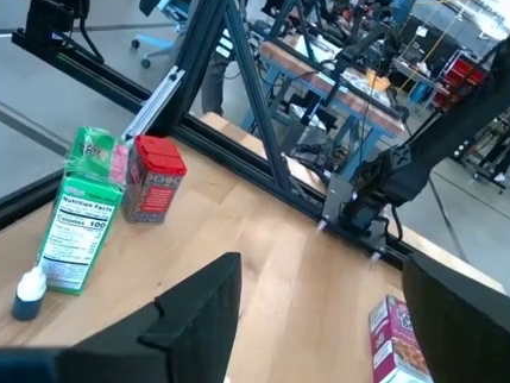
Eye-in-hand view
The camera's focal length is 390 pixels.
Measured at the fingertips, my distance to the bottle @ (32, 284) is 0.268 meters.
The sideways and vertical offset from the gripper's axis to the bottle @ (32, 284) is 0.201 meters left and 0.099 meters down.
